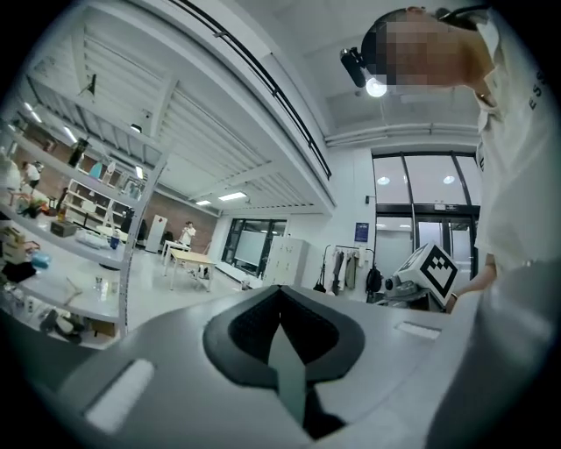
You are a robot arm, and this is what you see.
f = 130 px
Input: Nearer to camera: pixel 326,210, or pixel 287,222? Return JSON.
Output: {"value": "pixel 326,210"}
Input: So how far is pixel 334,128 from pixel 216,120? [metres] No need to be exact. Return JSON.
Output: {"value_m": 4.0}
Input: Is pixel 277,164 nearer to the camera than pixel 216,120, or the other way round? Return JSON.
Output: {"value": "pixel 216,120"}
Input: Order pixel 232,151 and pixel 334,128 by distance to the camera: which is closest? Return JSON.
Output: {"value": "pixel 232,151"}
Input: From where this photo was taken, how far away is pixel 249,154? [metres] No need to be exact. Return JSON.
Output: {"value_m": 2.2}
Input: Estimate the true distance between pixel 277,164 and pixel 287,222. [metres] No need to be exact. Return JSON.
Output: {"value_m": 2.2}
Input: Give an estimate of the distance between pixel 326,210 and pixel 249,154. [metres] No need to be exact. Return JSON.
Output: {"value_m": 2.1}
